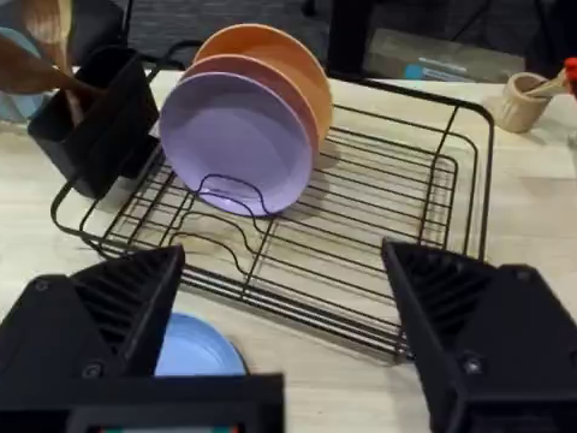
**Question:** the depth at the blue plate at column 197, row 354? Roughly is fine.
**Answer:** About 0.44 metres.

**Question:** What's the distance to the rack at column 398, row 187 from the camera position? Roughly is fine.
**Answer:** About 0.56 metres.

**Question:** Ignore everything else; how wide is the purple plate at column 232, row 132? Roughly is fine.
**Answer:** About 0.17 metres.

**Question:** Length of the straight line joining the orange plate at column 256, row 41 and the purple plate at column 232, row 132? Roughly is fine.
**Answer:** About 0.10 metres.

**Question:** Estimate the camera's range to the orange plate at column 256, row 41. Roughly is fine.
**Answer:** About 0.48 metres.

